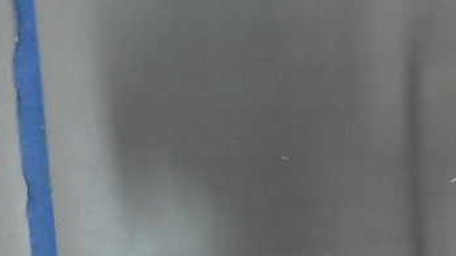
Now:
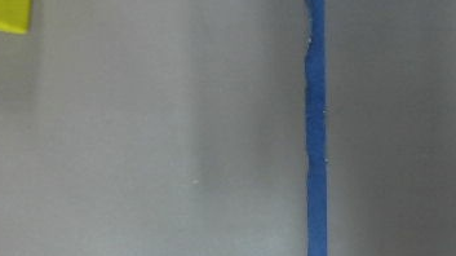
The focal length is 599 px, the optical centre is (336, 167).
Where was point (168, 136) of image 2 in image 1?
out of view
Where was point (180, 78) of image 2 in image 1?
out of view
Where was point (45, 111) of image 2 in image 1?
out of view
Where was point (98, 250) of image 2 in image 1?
out of view
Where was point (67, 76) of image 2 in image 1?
out of view
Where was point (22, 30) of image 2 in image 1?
out of view
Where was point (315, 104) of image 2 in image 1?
[31, 117]
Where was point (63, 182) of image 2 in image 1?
out of view
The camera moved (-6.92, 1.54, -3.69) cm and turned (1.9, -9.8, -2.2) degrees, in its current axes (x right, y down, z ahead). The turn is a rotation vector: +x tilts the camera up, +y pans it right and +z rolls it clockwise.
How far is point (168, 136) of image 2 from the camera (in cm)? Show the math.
Match in image 1: out of view, so can't triangulate
Estimated depth: about 29.3 cm
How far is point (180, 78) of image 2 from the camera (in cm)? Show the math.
Match in image 1: out of view, so can't triangulate
Estimated depth: about 29.1 cm
